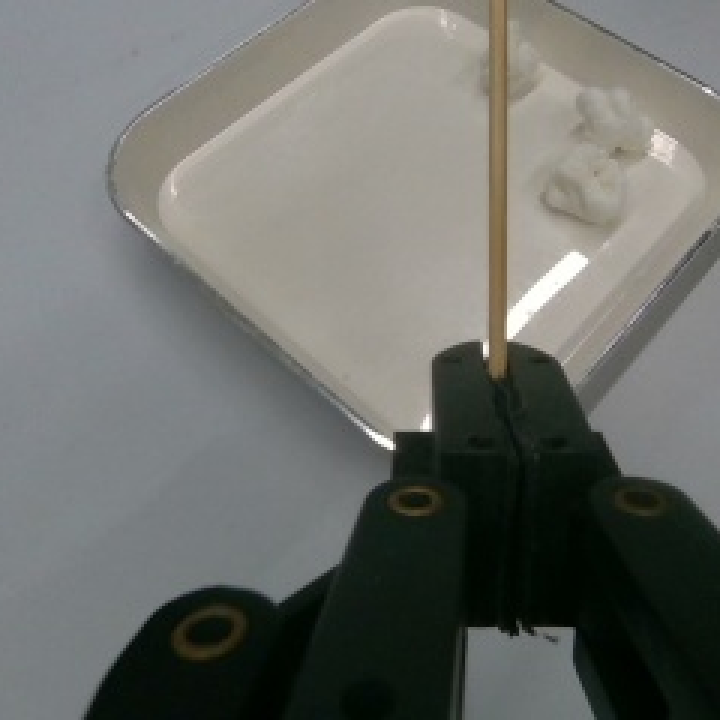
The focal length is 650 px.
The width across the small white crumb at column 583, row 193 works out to 21 mm.
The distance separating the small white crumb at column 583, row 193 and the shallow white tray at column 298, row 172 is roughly 89 mm.
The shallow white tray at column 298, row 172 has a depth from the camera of 207 mm.
